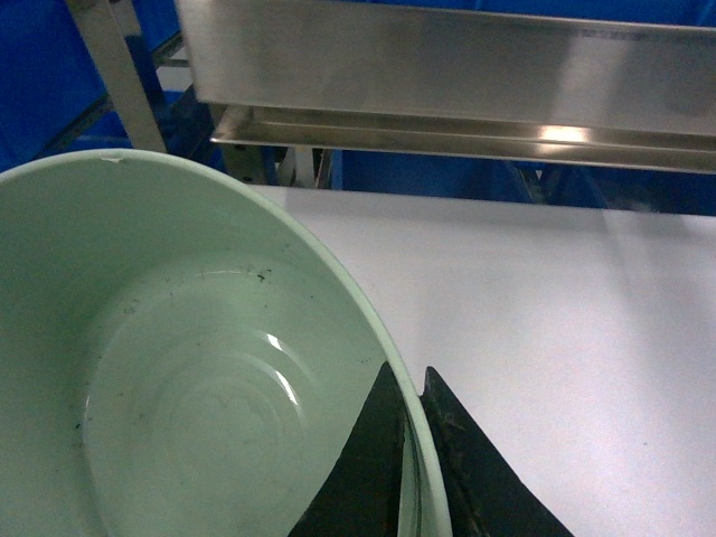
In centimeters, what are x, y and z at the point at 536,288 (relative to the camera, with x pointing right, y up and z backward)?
(14.3, -0.9, -37.2)

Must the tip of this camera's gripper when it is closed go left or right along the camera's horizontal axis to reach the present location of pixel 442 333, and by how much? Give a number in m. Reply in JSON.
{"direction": "right", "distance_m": 0.050}

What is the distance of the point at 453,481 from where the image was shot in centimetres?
6.7

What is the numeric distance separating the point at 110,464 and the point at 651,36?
33.5 cm

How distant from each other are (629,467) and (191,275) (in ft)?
1.010

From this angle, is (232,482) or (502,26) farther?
(502,26)

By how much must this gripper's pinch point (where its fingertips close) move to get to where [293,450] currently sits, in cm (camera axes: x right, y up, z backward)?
(-2.6, -1.9, -0.6)

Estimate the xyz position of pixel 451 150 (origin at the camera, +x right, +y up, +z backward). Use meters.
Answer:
(0.065, 0.096, -0.334)

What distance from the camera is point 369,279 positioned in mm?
370

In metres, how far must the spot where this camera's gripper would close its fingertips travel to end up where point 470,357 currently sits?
0.244

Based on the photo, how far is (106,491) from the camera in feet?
0.369

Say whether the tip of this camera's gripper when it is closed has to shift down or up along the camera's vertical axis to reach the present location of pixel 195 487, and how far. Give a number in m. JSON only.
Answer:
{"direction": "down", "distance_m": 0.029}

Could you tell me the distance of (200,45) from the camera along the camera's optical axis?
0.275 meters

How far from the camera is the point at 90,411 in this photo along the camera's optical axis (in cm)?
11.6

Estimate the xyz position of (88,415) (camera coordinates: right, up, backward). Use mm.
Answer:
(-73, -36, -116)

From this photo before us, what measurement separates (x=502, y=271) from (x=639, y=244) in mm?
139

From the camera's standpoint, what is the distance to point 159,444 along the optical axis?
0.112 meters

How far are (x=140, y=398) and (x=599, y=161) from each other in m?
0.364

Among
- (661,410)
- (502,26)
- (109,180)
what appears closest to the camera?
(109,180)

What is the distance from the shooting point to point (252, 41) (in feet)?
0.871

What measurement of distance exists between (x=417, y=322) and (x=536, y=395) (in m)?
0.100

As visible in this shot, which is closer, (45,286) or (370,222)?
(45,286)

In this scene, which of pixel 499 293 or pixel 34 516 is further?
pixel 499 293

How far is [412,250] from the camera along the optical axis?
1.279 feet

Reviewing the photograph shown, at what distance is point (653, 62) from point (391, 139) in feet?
0.581

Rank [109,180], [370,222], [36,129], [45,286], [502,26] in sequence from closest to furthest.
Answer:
1. [109,180]
2. [45,286]
3. [502,26]
4. [370,222]
5. [36,129]

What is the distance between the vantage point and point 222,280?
0.364ft
